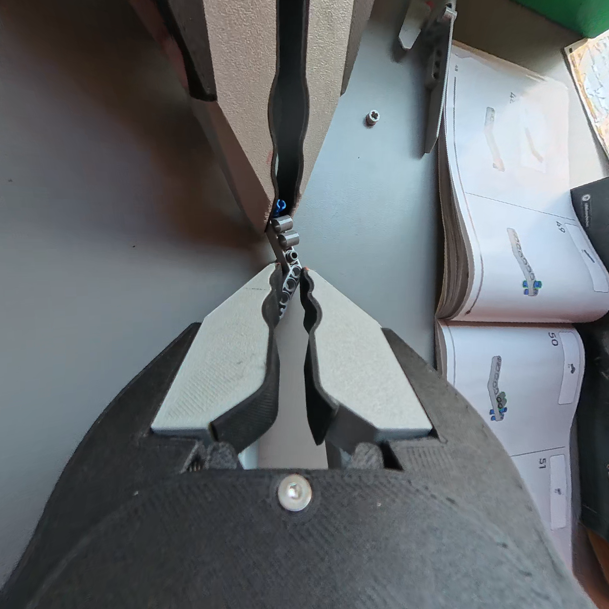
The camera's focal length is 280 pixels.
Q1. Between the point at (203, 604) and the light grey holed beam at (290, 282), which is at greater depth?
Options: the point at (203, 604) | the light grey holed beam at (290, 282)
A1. the light grey holed beam at (290, 282)

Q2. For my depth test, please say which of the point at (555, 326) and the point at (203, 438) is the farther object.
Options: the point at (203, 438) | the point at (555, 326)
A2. the point at (555, 326)

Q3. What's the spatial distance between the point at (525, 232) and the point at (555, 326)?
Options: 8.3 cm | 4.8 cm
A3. 8.3 cm

